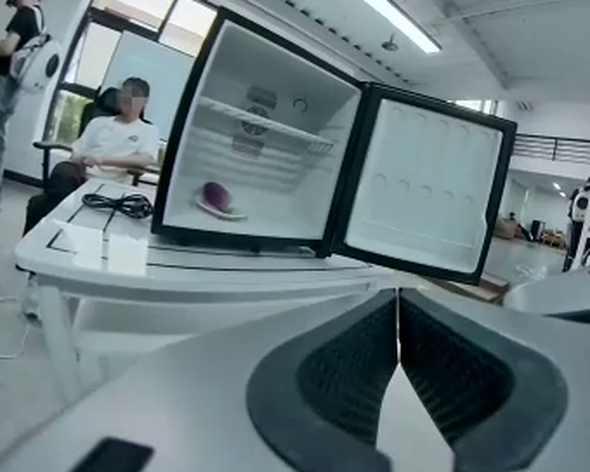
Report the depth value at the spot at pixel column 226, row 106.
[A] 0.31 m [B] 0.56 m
B
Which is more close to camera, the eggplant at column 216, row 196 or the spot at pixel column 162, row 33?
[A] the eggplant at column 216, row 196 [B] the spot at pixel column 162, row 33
A
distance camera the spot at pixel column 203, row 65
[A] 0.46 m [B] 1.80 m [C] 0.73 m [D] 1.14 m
A
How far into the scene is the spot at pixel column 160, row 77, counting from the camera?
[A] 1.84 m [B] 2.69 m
B
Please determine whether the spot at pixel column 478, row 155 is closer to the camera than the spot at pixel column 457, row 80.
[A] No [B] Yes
B
